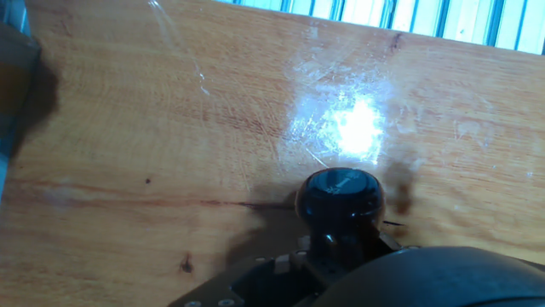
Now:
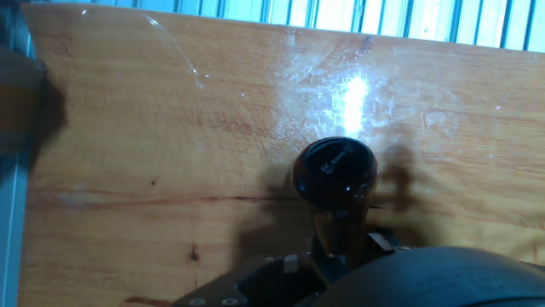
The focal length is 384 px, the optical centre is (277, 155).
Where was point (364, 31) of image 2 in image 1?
[394, 28]
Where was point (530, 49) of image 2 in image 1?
out of view
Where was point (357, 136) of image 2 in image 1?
[380, 142]
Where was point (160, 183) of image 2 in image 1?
[156, 182]
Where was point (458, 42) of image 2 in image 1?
[497, 46]
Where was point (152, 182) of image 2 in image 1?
[147, 180]
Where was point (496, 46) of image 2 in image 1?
[539, 53]
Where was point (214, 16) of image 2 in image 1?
[229, 2]
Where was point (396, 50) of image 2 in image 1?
[429, 51]
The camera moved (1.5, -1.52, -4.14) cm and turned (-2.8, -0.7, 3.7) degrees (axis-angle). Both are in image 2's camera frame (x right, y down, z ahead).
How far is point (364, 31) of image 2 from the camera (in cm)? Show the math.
Match in image 1: (394, 28)
Lens distortion: small
Corrected for the turn = (394, 28) rotated by (2.8, 0.7, -3.7) degrees = (392, -1)
Disparity in y = -1 - 31 = -32 px
Pixels from centre = -1 - 155 = -156 px
Depth = (focal length × move down - pixels from centre × move ahead) / disparity = (384 × (-1.52) - (-156) × (-4.14)) / (-32) = (-583.68 - 645.84) / (-32) = -1229.52 / (-32) = 38.4 cm
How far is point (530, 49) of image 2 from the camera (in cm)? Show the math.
Match in image 1: out of view, so can't triangulate
Depth by eye ≈ 36.6 cm
